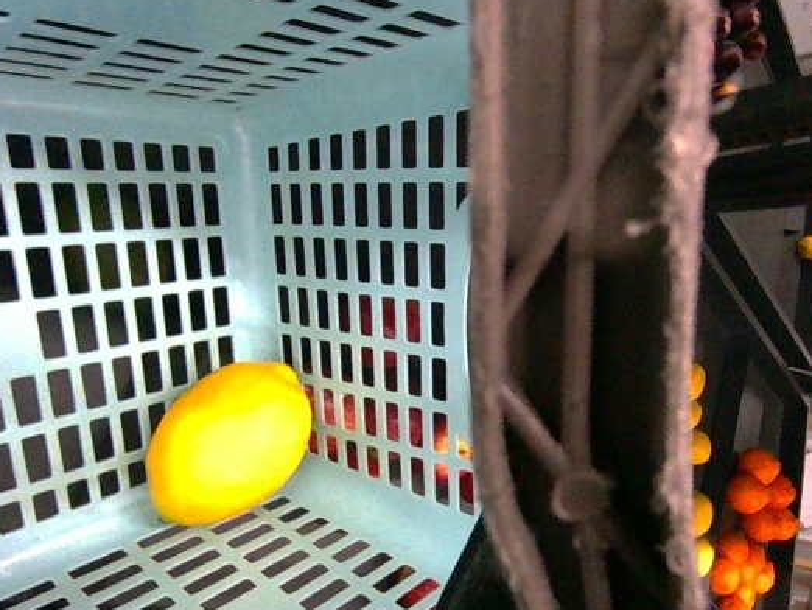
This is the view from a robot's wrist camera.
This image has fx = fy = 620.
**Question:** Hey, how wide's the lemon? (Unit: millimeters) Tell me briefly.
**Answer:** Looks like 83 millimeters.

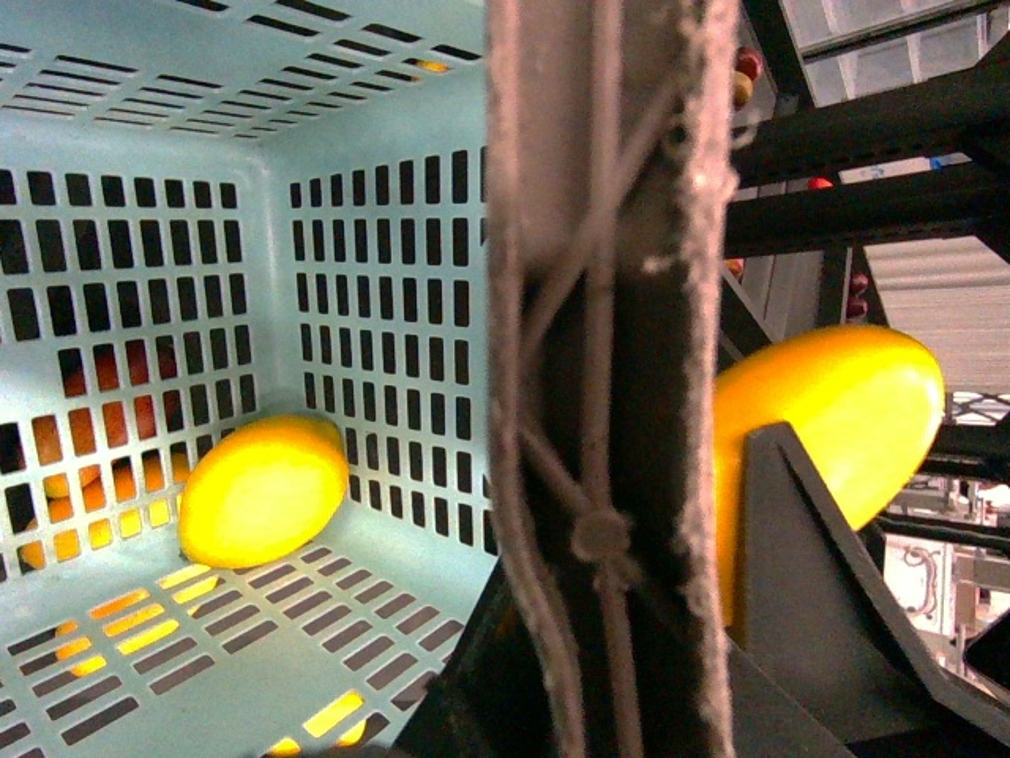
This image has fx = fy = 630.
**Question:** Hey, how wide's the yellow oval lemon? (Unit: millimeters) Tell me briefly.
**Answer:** Looks like 77 millimeters.

